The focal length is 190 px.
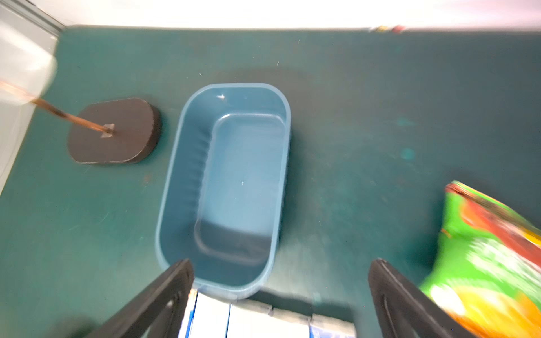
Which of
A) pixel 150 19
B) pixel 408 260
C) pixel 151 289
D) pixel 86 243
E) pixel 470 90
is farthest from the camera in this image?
pixel 150 19

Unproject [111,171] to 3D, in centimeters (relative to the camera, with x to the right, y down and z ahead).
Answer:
(-33.0, 1.0, 38.8)

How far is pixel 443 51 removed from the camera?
280 mm

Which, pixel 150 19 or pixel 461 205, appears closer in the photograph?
pixel 461 205

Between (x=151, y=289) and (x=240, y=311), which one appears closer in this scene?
(x=151, y=289)

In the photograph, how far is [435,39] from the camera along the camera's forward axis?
0.926 ft

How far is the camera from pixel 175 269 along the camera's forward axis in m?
0.08

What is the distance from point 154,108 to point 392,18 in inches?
17.18

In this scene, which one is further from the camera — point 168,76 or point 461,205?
point 168,76

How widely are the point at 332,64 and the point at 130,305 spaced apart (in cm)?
35.8

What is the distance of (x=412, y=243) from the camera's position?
0.24 metres

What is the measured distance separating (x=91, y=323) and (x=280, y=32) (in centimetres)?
58.6

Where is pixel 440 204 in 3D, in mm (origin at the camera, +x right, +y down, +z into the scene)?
(214, 45, 242)

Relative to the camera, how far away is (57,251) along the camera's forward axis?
14.79 inches

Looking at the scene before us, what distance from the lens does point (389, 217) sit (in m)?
0.25

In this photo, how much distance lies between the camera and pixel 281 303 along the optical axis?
260mm

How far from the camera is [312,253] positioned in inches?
10.39

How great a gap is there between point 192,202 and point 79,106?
41.1 centimetres

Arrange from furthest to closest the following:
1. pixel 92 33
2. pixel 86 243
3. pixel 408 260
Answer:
pixel 92 33 → pixel 86 243 → pixel 408 260

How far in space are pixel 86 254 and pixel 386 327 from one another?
1.619 ft

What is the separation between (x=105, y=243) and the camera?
1.156 feet

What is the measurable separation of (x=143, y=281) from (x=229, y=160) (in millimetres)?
239

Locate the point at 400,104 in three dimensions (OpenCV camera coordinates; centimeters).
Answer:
(18.9, -8.6, 28.0)
